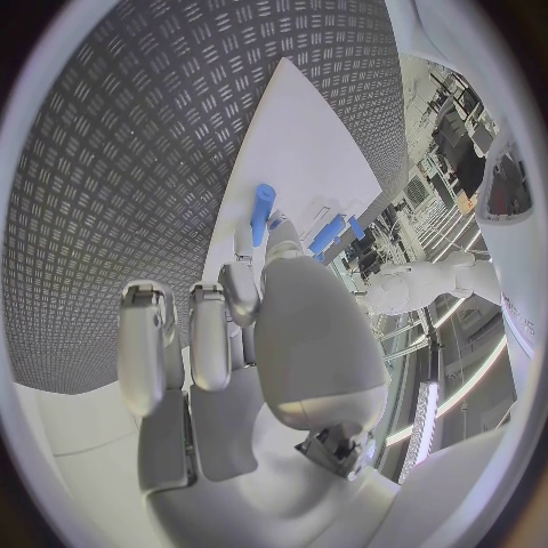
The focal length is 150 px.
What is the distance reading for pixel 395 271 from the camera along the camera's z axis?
349 mm

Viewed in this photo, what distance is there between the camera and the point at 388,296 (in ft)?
1.02

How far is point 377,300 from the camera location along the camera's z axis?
335mm

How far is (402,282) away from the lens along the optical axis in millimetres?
306
